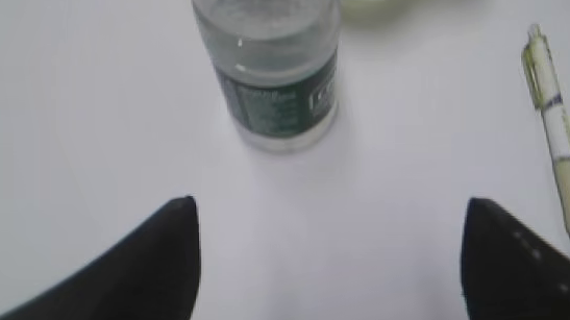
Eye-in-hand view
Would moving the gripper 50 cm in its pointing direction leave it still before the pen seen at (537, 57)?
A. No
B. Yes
A.
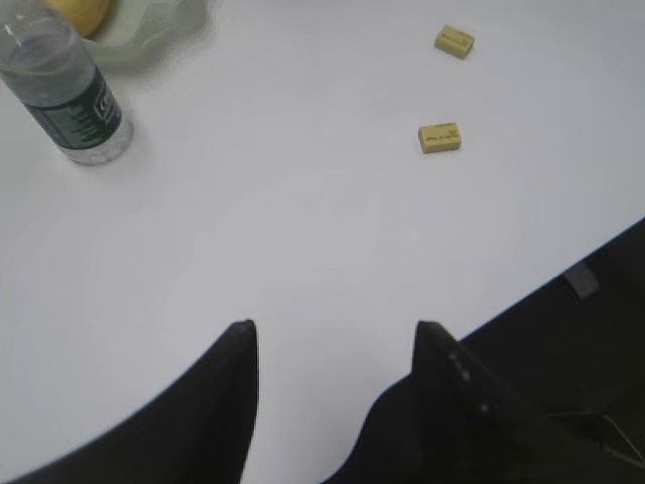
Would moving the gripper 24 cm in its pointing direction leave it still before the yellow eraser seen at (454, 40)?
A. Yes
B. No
A.
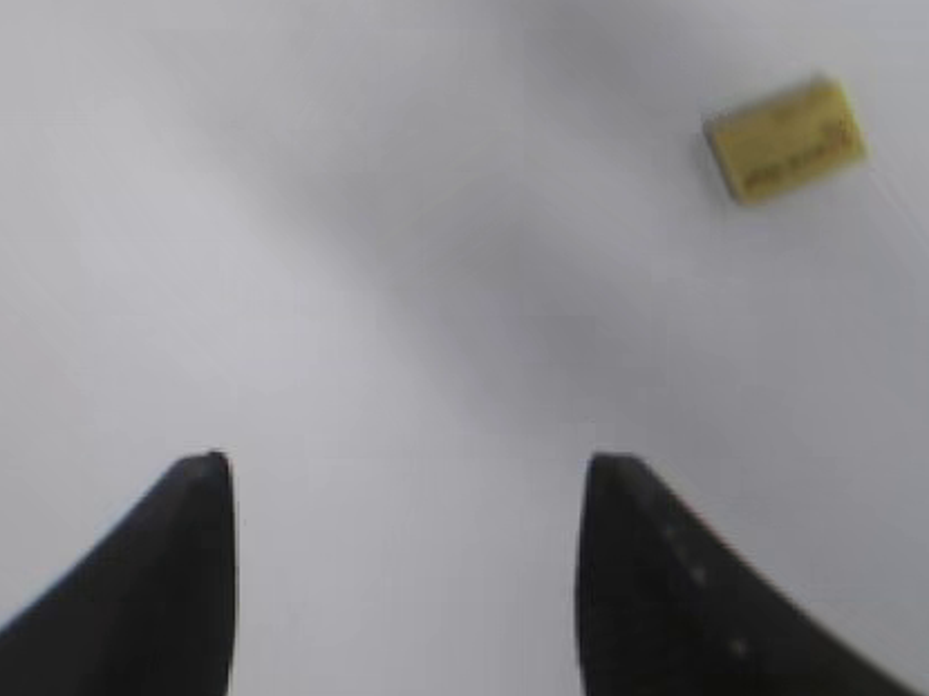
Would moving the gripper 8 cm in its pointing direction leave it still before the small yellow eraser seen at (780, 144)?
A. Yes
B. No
A.
